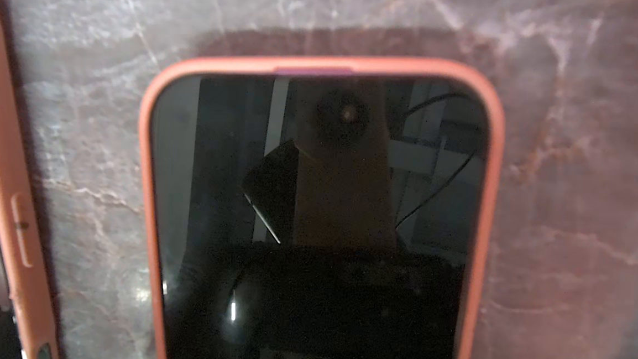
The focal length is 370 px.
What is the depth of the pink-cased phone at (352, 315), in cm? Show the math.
True size ≈ 8.1 cm
Edges: (153, 315), (476, 315)
Size in pixels = 476 − 153 = 323 px
Depth = focal length × true size ÷ size in pixels = 370 × 8.1 ÷ 323 = 9.3 cm
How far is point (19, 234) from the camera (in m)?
0.096
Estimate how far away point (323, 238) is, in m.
0.087
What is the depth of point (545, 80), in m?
0.080
